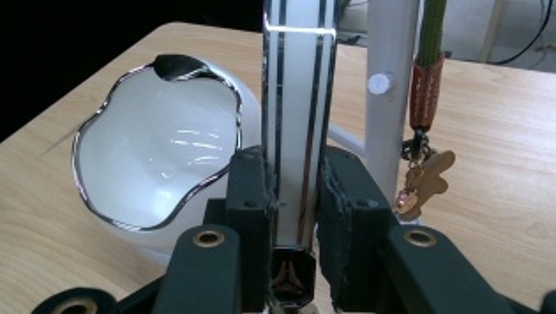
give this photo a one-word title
gripping
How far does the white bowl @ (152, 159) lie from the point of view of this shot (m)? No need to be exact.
0.31 meters
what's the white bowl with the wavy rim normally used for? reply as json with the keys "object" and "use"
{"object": "white bowl", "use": "holding or serving food"}
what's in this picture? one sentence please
a dark gripper holds a long white piece with shiny stripes above a wooden table, with a white bowl with a wavy dark metallic rim on the left and a white pole and a green cord with a dangling charm on the right.
